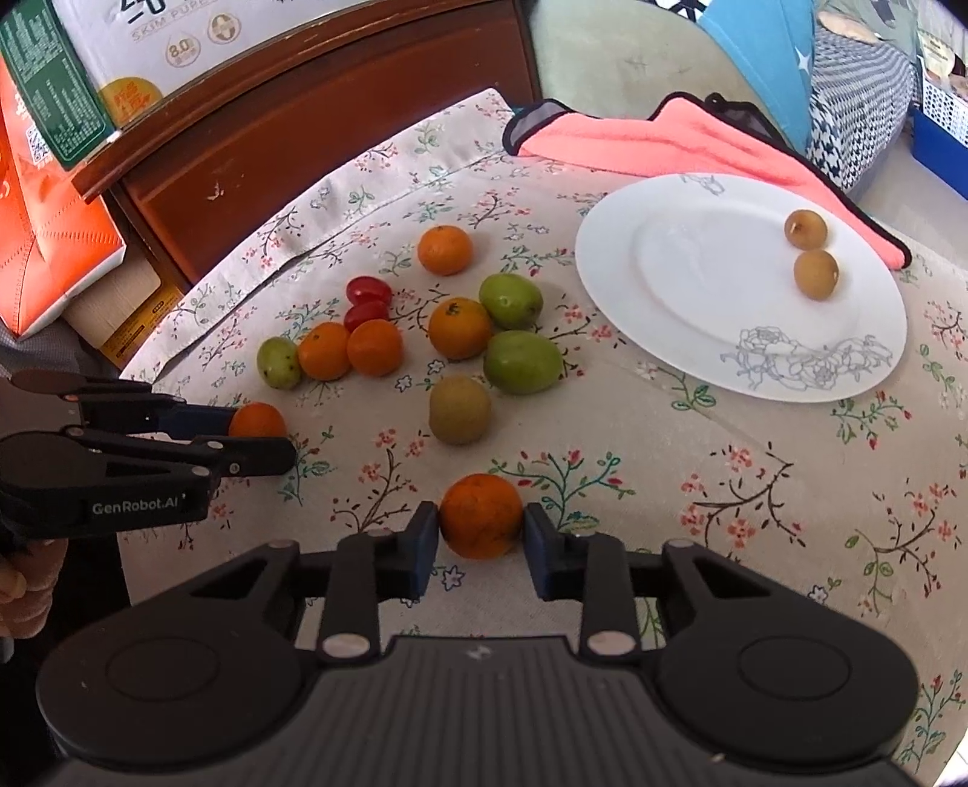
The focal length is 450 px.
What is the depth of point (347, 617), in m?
0.063
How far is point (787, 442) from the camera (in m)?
0.160
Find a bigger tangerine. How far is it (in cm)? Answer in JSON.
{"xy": [374, 348], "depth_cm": 22.1}
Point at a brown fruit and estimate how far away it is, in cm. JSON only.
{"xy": [804, 227], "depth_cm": 20.3}
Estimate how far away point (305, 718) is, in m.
0.041
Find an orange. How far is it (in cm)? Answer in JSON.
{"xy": [482, 512], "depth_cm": 13.4}
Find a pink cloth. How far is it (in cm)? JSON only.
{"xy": [683, 140], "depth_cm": 27.8}
